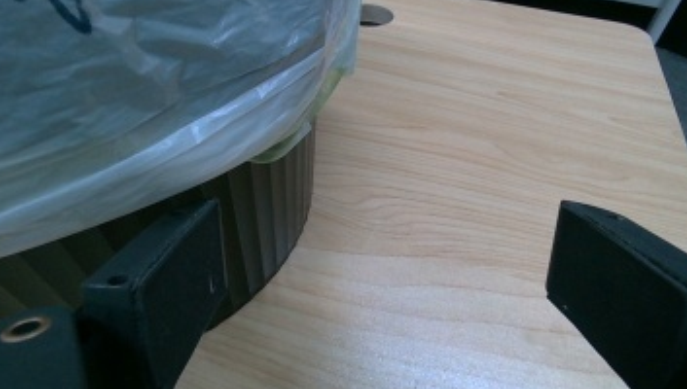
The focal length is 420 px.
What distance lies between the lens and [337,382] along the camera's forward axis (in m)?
0.159

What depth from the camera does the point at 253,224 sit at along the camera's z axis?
0.153 meters

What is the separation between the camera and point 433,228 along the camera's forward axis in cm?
21.1

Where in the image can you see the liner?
[133,76]

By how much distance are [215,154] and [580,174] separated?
220 mm

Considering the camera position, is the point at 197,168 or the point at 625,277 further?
the point at 197,168

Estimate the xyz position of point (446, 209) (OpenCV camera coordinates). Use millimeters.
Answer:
(54, 8, 220)

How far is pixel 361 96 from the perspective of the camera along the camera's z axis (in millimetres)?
291

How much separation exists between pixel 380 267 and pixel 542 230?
87 millimetres

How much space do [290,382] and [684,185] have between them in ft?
0.791

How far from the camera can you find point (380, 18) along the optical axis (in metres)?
0.381

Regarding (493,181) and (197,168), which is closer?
(197,168)

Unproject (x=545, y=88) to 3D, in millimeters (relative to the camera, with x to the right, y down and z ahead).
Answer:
(148, -78, 306)

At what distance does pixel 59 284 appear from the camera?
0.349ft

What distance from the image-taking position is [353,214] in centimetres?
21.5

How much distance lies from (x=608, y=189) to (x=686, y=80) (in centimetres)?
182.9

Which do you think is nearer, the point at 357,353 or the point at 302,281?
the point at 357,353

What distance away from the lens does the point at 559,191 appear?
23.1cm
